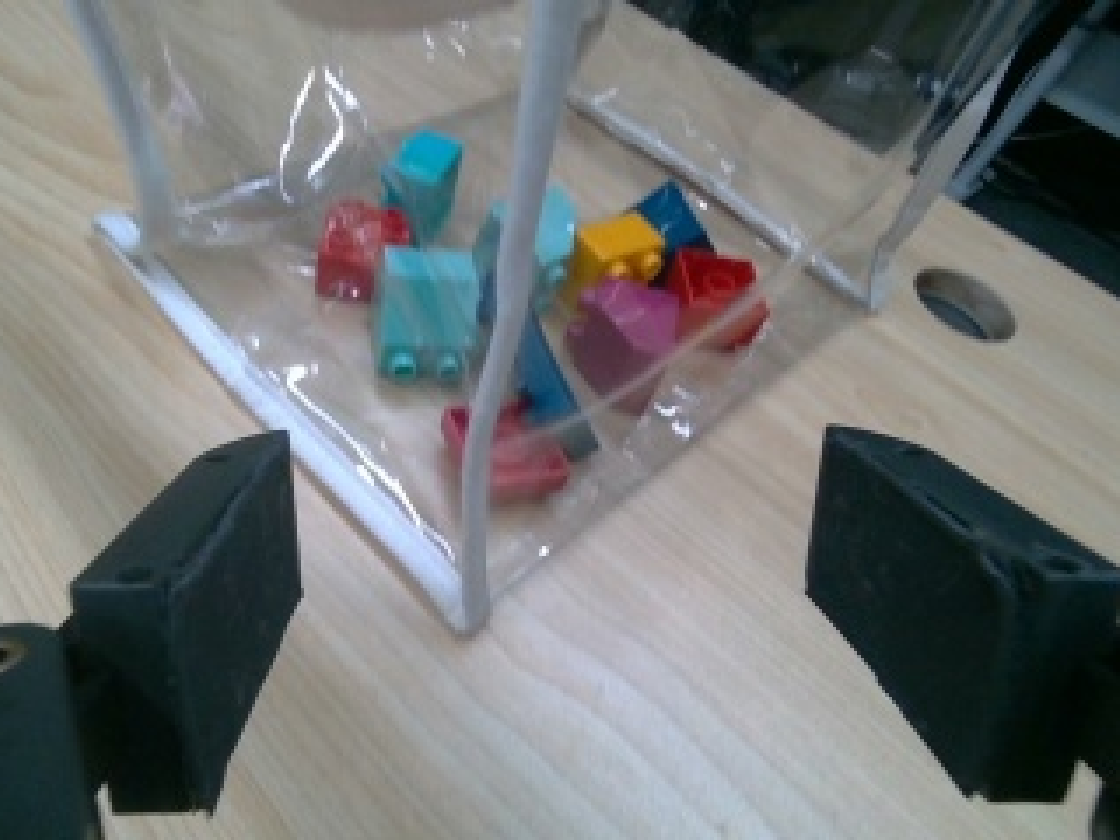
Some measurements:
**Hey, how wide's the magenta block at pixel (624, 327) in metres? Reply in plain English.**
For the magenta block at pixel (624, 327), the width is 0.034m.

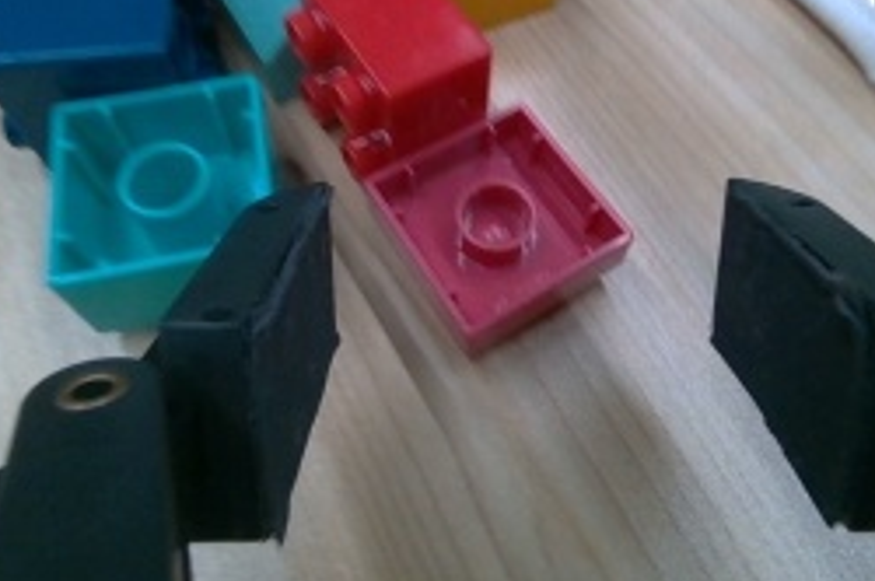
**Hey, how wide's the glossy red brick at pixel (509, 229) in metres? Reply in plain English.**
For the glossy red brick at pixel (509, 229), the width is 0.029m.

